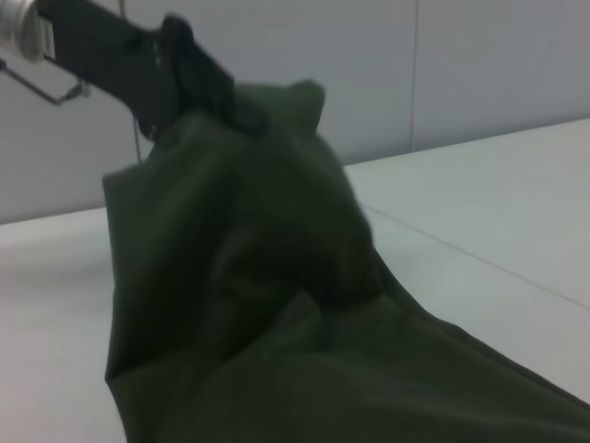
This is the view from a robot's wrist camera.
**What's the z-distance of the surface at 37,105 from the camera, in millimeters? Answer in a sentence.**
The camera sees the surface at 37,105 at a depth of 710mm.

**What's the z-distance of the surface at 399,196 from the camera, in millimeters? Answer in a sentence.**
The camera sees the surface at 399,196 at a depth of 770mm.

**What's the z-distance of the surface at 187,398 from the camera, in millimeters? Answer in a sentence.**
The camera sees the surface at 187,398 at a depth of 395mm.

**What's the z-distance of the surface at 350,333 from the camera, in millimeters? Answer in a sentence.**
The camera sees the surface at 350,333 at a depth of 461mm.

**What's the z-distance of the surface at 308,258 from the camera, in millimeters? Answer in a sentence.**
The camera sees the surface at 308,258 at a depth of 470mm.

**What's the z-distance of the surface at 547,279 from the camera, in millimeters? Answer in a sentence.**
The camera sees the surface at 547,279 at a depth of 548mm.

